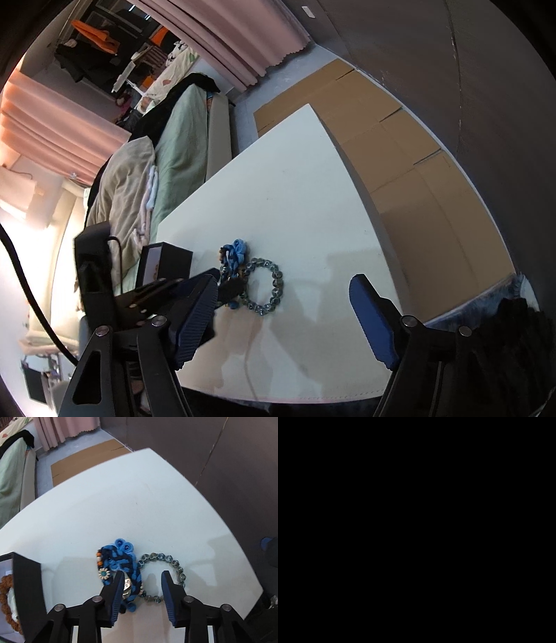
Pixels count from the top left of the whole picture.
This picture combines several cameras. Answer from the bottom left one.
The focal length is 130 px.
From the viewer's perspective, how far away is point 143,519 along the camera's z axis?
17.5 cm

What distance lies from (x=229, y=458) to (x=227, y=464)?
0.112 feet

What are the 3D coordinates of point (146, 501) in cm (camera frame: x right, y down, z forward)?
(1.1, -4.1, 18.7)

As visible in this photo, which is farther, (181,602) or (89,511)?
(89,511)

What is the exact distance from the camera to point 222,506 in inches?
19.98

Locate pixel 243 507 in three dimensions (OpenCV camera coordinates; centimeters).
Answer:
(42.4, -10.3, 40.2)

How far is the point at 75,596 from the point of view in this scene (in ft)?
0.43

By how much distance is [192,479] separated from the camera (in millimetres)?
599

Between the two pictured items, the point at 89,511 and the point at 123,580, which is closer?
the point at 123,580

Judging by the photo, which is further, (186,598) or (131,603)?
(131,603)

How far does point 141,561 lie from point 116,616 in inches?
3.24

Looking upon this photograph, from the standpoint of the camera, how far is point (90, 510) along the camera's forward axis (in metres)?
0.18

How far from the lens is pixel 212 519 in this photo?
0.18m

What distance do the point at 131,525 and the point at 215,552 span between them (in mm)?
121

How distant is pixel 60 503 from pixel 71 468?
36.27 inches

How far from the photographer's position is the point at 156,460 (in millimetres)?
230

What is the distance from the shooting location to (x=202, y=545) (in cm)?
16.0
